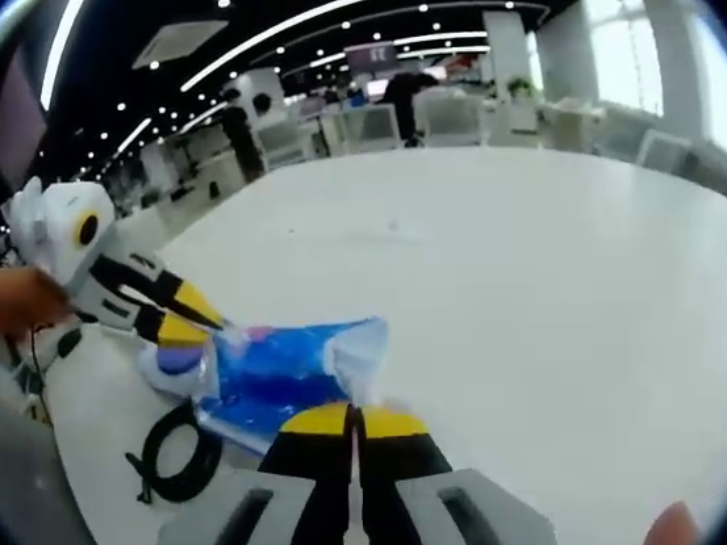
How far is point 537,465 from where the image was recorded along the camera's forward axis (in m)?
0.128

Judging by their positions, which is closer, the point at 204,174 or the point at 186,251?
the point at 186,251

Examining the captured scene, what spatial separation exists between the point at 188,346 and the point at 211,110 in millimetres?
5830

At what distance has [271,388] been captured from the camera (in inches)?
5.72

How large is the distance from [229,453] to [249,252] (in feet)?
1.223

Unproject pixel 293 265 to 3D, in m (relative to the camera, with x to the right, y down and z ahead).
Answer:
(-0.104, -0.010, 0.407)

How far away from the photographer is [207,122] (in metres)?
4.254

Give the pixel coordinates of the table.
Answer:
(544, 289)

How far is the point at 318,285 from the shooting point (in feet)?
1.154

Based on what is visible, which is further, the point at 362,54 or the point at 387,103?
the point at 362,54

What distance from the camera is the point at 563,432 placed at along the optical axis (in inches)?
5.47

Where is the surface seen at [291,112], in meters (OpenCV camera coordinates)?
(-0.744, -1.707, 2.533)

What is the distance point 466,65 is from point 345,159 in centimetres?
504.7

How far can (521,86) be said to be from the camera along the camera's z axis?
7.161ft

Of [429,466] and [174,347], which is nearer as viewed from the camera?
[429,466]

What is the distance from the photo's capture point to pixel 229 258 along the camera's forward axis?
0.489 meters

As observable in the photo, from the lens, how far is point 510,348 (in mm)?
214

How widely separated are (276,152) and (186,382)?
2.909 metres
